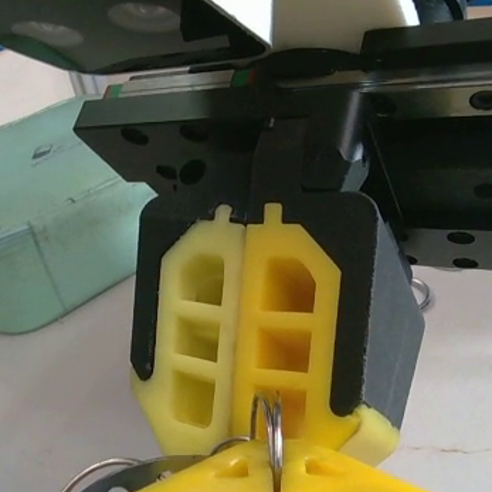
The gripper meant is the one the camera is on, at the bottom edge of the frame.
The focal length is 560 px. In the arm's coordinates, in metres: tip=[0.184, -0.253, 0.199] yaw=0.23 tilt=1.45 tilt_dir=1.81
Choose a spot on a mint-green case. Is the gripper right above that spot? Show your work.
Mint-green case: at (21, 220)
Spot straight below the gripper: below the image
Error right in the image ≈ -0.196 m
Error up in the image ≈ 0.298 m
Image right, in the arm's axes = (cos(yaw), sin(yaw)) = (cos(0.23), sin(0.23)) = (0.974, 0.228)
Image up, in the arm's axes = (-sin(yaw), cos(yaw)) = (-0.228, 0.974)
Move = error right * image right + error up * image up = -0.196 * (0.974, 0.228) + 0.298 * (-0.228, 0.974) = (-0.259, 0.246) m
New position = tip + move = (0.184, -0.253) + (-0.259, 0.246) = (-0.075, -0.007) m
Distance to move = sqrt((-0.259)^2 + 0.246^2) = 0.357 m
Lined up (within 0.02 m)? 0.357 >= 0.02, so no
